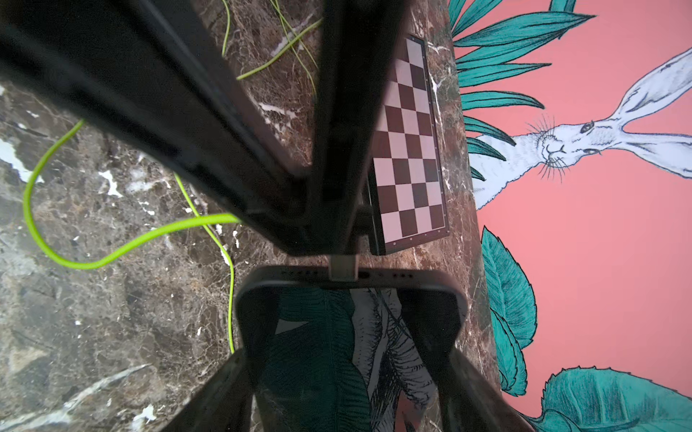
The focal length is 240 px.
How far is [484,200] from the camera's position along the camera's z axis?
507 mm

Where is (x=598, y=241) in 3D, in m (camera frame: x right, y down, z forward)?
(0.408, 0.029, 0.385)

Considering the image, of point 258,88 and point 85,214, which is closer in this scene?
point 85,214

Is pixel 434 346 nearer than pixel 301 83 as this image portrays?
Yes

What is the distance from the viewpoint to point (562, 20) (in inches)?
14.87

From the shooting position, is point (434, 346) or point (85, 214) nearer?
point (434, 346)

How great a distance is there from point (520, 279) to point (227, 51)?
58.3 cm

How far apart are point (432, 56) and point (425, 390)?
0.49 meters

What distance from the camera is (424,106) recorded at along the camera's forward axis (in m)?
0.35

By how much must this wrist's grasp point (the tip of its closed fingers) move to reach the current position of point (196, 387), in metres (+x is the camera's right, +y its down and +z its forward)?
(-0.119, 0.075, 0.102)

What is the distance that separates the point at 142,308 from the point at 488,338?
1.807ft

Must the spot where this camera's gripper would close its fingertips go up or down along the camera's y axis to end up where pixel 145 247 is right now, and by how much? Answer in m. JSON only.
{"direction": "up", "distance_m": 0.032}

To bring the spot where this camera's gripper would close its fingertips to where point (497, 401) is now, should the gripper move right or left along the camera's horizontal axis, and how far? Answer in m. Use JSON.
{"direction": "right", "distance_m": 0.042}

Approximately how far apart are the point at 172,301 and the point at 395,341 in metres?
0.19

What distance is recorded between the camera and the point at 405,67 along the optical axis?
0.34 metres

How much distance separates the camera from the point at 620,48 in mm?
339

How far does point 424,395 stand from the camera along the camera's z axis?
0.09 meters

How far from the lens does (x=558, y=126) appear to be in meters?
0.40

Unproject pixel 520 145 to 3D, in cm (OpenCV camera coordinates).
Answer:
(32.8, -13.0, 44.4)

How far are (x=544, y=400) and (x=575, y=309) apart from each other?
193mm

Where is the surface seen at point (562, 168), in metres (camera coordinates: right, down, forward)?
(0.369, -0.084, 0.406)

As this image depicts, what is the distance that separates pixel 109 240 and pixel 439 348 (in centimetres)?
22.0

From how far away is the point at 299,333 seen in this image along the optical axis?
76mm

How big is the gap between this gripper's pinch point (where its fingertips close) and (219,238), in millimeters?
165

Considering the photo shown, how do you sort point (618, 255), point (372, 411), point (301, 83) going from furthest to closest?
point (618, 255) > point (301, 83) > point (372, 411)

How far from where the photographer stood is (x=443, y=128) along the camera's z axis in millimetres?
434

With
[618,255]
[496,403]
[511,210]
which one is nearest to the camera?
[496,403]
